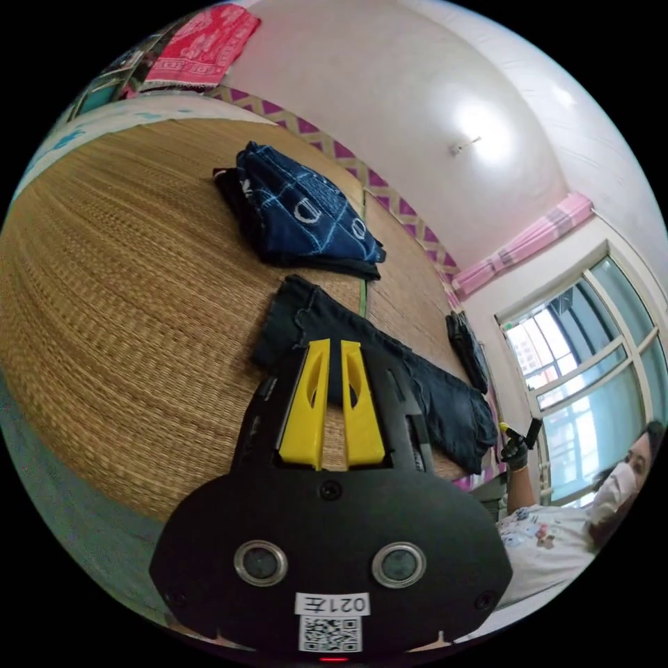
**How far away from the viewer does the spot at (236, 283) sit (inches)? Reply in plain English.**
The camera sees the spot at (236, 283) at a depth of 10.2 in.

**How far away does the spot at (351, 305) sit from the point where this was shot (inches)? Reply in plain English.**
Looking through the camera, the spot at (351, 305) is about 17.0 in away.

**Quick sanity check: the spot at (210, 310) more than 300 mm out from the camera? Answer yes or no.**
no

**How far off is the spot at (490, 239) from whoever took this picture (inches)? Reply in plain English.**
The z-distance from the camera to the spot at (490, 239) is 72.2 in.

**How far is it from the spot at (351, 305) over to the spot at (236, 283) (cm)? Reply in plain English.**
Going straight from the spot at (351, 305) to the spot at (236, 283) covers 24.8 cm.

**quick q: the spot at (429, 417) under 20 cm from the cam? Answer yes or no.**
no

